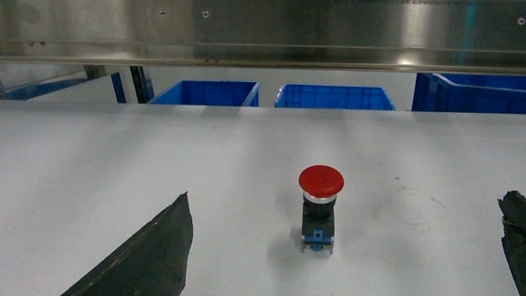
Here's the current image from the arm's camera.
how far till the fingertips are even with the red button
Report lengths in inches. 7.1
